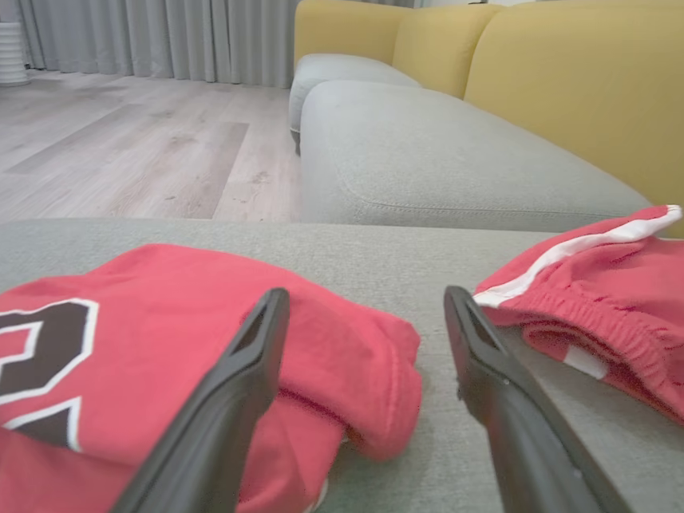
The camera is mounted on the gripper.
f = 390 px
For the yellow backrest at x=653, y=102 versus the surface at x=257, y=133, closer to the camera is the yellow backrest at x=653, y=102.
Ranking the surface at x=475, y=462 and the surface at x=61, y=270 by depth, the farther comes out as the surface at x=61, y=270.
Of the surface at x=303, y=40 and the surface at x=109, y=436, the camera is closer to the surface at x=109, y=436.
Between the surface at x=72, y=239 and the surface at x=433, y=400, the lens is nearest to the surface at x=433, y=400.
